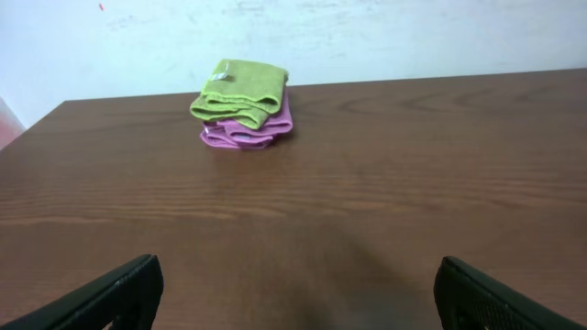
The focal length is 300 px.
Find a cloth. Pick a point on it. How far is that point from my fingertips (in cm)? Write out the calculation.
Where the fingertips would meet: pixel (293, 271), depth ≈ 9.5 cm
Cloth: pixel (239, 96), depth ≈ 41.8 cm
Ahead = object depth - fingertip depth = 41.8 - 9.5 = 32.3 cm
Right of the fingertips ≈ -7.8 cm
Down from the fingertips ≈ -13.1 cm
Total distance = √(ahead² + right² + down²) = √(32.3² + (-7.8)² + (-13.1)²) = 35.7 cm
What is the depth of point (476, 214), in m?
0.33
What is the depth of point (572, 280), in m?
0.27
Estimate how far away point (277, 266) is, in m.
0.31
